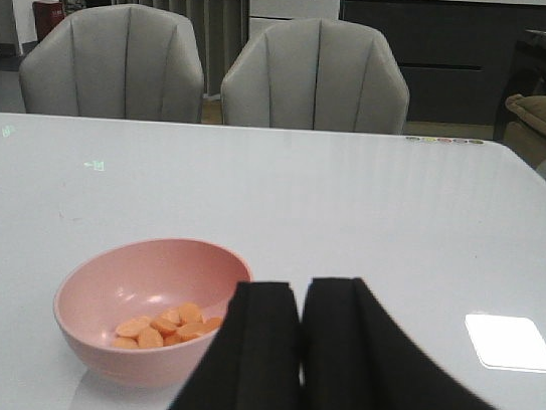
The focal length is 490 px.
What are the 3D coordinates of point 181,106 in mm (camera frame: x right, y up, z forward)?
(-243, 263, 1314)

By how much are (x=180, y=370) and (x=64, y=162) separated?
1.644 feet

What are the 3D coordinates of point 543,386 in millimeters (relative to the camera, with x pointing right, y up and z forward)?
(196, -131, 362)

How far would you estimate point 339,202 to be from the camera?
0.632 meters

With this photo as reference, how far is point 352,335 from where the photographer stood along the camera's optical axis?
9.7 centimetres

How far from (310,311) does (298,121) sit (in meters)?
1.274

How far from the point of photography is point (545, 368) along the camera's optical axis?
1.244 feet

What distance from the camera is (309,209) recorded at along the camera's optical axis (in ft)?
2.007

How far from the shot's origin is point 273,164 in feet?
2.445

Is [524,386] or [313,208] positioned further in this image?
[313,208]

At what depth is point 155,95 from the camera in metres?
1.373

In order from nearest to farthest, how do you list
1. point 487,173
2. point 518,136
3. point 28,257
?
point 28,257 < point 487,173 < point 518,136

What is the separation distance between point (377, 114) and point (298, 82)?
0.773 feet

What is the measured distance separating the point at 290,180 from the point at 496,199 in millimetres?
278

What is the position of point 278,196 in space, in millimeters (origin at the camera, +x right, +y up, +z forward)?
(7, 11, 642)

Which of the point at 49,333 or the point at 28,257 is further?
the point at 28,257

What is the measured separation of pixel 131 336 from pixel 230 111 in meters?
0.940

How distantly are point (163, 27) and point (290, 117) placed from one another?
423mm

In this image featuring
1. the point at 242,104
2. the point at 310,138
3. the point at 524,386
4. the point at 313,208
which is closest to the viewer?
the point at 524,386

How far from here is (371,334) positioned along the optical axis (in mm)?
91

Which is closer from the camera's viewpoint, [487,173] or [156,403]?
[156,403]

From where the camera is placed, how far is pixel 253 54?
50.30 inches

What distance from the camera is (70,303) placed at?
36.2 cm
